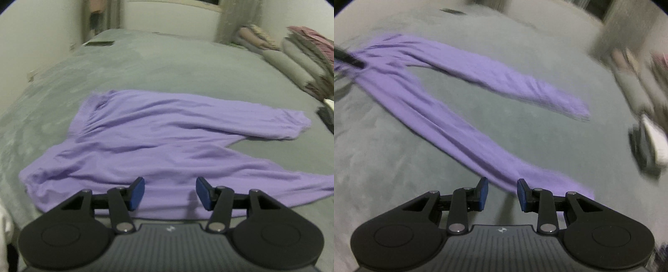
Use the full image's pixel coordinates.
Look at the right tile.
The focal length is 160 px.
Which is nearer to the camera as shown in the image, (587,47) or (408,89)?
(408,89)

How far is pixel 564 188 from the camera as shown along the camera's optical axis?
0.198 meters

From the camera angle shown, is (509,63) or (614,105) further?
(614,105)

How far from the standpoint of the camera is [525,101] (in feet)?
0.982

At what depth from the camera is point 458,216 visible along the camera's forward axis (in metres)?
0.064

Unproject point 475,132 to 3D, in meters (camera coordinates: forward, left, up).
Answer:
(0.204, 0.036, 0.017)

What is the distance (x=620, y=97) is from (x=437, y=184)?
0.941 meters

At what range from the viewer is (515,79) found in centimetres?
33.3

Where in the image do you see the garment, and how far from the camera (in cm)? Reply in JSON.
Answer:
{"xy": [462, 134], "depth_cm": 19.5}

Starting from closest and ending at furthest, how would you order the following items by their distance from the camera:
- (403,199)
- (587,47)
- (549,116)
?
(403,199) < (549,116) < (587,47)

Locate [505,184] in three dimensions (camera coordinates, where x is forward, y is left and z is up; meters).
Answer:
(0.180, -0.004, -0.047)

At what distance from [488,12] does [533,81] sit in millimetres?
1147

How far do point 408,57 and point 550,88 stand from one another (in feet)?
1.178

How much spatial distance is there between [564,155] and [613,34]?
2.427 metres

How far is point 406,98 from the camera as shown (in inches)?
8.10

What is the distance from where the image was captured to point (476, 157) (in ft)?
0.602

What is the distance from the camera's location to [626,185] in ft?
0.863

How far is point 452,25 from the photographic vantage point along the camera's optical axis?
50.6 centimetres
